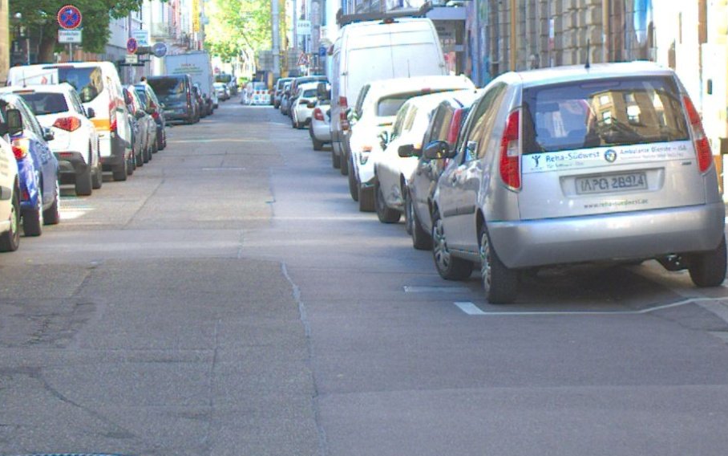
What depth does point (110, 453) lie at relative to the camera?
447 inches

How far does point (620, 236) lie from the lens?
18678mm

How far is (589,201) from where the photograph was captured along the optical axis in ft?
61.5

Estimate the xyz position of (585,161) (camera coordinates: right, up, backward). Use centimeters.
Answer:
(151, 45, -1876)

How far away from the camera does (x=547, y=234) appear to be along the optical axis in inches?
735

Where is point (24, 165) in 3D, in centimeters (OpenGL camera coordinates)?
(-302, 55, -2441)

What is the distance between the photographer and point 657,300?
63.0 ft

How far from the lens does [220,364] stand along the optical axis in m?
15.2

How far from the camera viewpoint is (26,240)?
84.2 feet

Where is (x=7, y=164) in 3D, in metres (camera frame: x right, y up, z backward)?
(-3.02, 0.52, -23.19)

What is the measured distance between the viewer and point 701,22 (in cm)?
3625

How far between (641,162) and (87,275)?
5.39 meters

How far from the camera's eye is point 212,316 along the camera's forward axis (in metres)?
18.2
